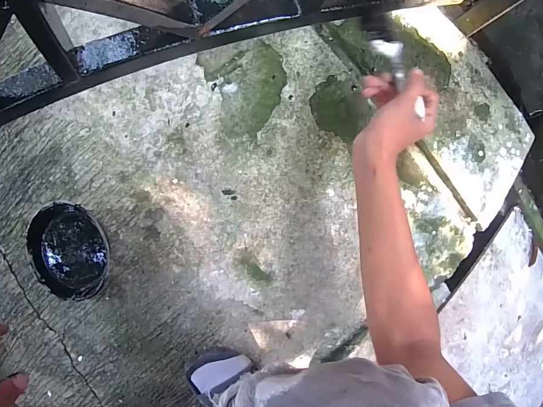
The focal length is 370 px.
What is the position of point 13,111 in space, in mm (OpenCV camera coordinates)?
(-293, -89, 326)

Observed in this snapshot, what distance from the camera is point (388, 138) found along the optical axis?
0.382 metres

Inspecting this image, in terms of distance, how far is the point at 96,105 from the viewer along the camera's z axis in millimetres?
524

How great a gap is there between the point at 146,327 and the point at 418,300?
0.411 meters

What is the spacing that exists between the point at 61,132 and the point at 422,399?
59.6cm

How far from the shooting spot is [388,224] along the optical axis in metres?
0.388

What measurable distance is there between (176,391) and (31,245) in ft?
1.084

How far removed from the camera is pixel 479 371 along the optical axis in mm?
664

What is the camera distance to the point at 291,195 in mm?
535

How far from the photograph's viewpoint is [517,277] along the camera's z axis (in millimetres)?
721

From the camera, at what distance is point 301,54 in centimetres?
51.1

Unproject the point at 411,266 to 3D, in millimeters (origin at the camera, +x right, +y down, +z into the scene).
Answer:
(155, 74, 388)

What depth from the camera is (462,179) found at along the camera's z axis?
53.8cm

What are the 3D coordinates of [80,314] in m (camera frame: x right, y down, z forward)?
(-0.323, 0.192, 0.535)

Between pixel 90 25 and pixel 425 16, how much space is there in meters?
0.569

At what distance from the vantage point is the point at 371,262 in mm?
399
